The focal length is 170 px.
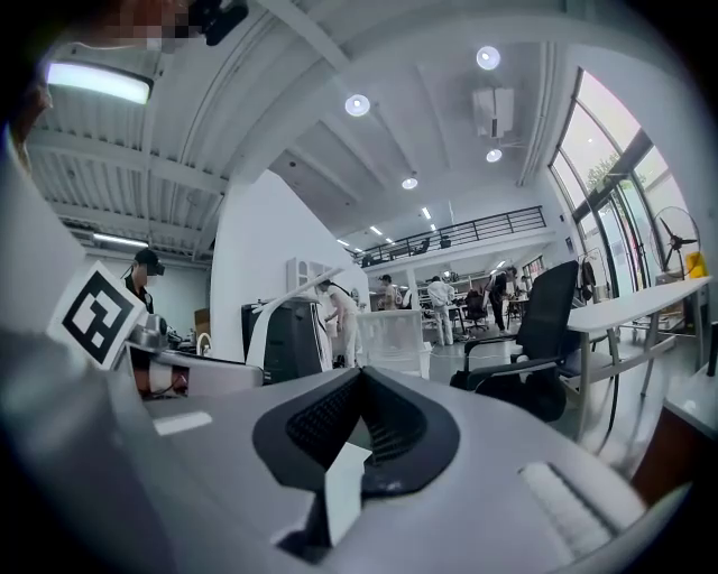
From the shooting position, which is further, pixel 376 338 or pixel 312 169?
pixel 312 169

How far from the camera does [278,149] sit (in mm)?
1163

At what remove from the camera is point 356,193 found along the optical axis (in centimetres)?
606.9

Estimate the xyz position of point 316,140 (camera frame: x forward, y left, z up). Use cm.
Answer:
(386.0, 126.1, 402.7)

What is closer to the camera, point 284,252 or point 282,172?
point 284,252

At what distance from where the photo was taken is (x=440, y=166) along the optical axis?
466.6 centimetres

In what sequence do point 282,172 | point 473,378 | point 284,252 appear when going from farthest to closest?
point 282,172 > point 284,252 > point 473,378

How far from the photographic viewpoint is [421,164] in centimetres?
468.5

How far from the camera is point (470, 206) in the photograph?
4.930 meters

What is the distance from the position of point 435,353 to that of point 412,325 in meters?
2.085

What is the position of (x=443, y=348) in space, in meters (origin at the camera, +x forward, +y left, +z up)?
(2.919, -1.555, -1.231)

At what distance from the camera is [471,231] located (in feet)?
15.219

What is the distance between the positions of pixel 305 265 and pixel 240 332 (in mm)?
1780

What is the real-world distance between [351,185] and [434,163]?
117.53 inches

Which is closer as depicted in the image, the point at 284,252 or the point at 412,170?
the point at 284,252

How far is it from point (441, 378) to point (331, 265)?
2.977 m

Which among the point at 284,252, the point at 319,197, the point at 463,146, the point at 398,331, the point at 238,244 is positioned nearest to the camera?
the point at 398,331

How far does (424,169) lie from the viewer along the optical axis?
488.6 cm

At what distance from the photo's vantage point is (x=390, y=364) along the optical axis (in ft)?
3.632

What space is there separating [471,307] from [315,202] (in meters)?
6.399

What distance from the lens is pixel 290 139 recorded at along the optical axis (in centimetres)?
108.8

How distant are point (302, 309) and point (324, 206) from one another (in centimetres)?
612.8

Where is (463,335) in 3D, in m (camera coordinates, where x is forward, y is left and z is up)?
(3.372, -2.286, -1.175)
